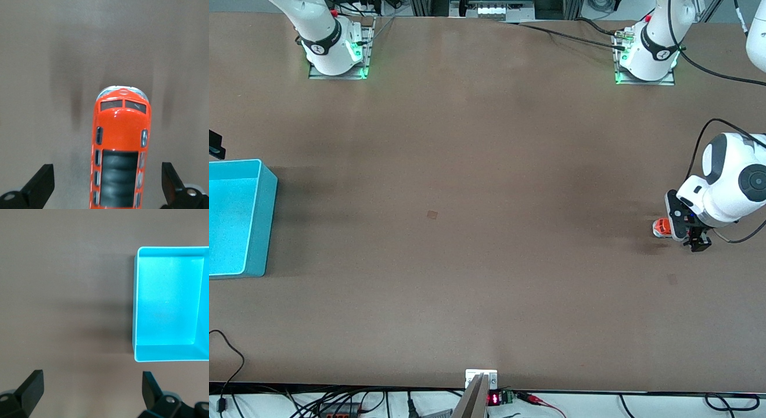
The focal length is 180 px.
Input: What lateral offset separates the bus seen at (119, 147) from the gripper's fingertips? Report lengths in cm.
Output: right: 1.0 centimetres
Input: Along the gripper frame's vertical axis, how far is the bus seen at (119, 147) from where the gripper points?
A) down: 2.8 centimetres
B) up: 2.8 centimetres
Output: B)
